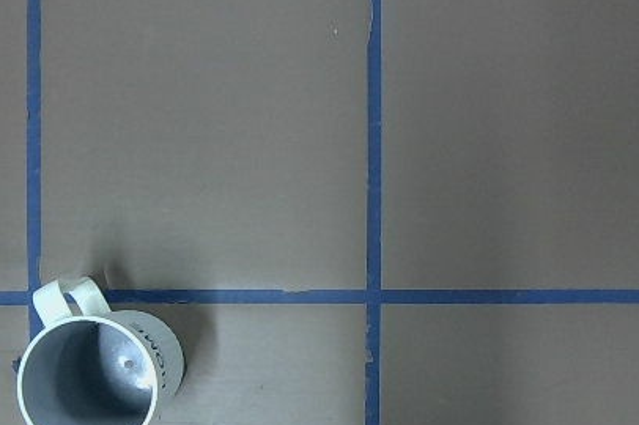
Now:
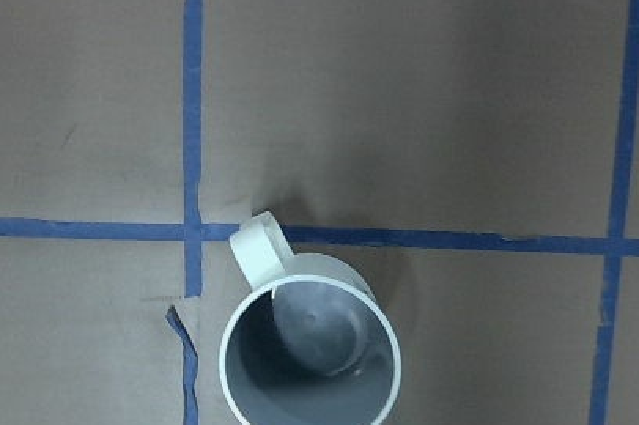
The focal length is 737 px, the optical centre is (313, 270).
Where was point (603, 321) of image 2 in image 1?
[370, 358]
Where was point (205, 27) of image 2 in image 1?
[42, 139]
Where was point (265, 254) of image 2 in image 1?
[56, 301]
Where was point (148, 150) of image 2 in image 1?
[0, 233]
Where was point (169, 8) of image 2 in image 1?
[14, 126]
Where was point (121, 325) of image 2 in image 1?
out of view
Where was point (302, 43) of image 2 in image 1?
[116, 148]
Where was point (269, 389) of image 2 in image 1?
[85, 417]
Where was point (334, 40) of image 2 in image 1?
[140, 145]
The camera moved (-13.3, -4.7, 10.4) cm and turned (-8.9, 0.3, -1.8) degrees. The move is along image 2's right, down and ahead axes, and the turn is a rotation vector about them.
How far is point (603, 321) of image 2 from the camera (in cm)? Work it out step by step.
Same point in image 1: (370, 358)
Lens distortion: small
With the camera's turn undone = (370, 358) rotated by (8.9, -0.3, 1.8) degrees = (365, 245)
Disparity in x = 365 − 603 = -238 px
Pixels from centre = 365 − 313 = 52 px
Depth = (focal length × move right − pixels from centre × move ahead) / disparity = (737 × (-13.3) − 52 × 10.4) / (-238) = (-9802.1 − 540.8) / (-238) = -10342.9 / (-238) = 43.5 cm
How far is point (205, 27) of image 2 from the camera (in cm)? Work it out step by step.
Same point in image 1: (42, 139)
Lens distortion: small
With the camera's turn undone = (42, 139) rotated by (8.9, -0.3, 1.8) degrees = (32, 7)
Disparity in x = 32 − 205 = -173 px
Pixels from centre = 32 − 313 = -281 px
Depth = (focal length × move right − pixels from centre × move ahead) / disparity = (737 × (-13.3) − (-281) × 10.4) / (-173) = (-9802.1 − (-2922.4)) / (-173) = -6879.7 / (-173) = 39.8 cm
